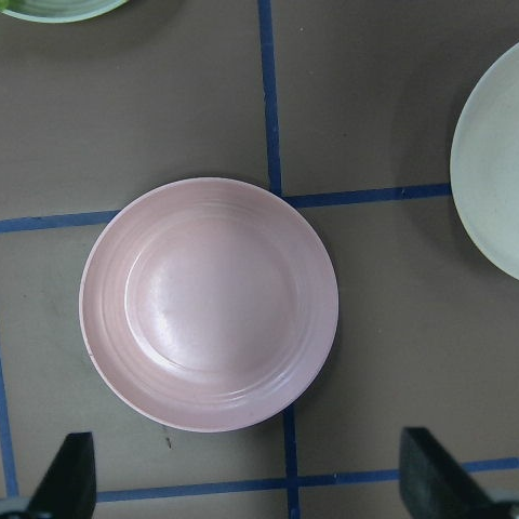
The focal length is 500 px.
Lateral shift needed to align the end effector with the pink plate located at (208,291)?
That's 0.012 meters left.
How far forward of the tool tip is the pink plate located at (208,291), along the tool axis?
Something like 0.255 meters.
